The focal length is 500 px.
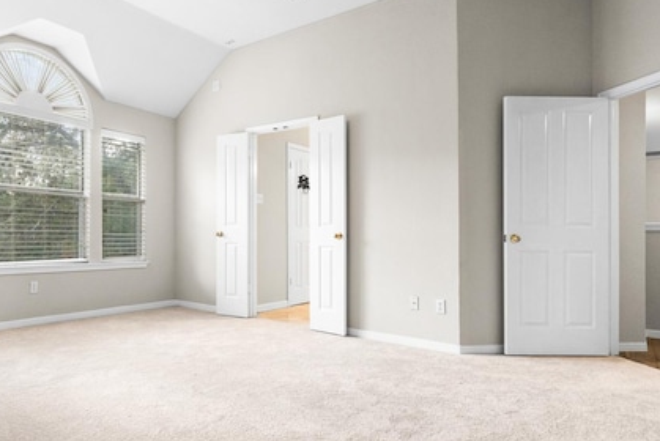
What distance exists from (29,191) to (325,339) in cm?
352

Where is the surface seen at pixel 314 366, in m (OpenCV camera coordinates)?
(-0.13, 1.11, 3.80)

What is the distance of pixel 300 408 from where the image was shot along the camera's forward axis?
2839 mm

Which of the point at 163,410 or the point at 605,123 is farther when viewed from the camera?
the point at 605,123

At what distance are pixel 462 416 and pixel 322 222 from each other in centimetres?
267

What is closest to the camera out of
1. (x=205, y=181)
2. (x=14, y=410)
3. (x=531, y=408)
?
(x=14, y=410)

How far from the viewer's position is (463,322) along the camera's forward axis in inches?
173

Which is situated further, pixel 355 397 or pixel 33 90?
pixel 33 90

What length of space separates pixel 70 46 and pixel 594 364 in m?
5.73

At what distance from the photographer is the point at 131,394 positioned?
2929 millimetres

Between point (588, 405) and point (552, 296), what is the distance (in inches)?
55.5

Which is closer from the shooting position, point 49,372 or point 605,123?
point 49,372

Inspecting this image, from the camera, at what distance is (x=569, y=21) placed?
15.1 feet

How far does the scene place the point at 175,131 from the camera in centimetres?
676

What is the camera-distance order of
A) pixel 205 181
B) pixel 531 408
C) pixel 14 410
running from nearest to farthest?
pixel 14 410 < pixel 531 408 < pixel 205 181

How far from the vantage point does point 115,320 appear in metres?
5.44

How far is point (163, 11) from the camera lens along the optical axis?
16.4 feet

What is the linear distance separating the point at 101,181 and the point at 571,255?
499cm

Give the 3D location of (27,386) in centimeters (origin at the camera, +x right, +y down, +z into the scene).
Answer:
(-195, 107, 298)

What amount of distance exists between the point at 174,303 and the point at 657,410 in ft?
17.4

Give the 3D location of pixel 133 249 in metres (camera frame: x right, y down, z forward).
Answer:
(-2.58, 0.38, 6.28)

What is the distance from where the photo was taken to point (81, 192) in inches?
222

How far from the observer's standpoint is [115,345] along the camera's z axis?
421 centimetres
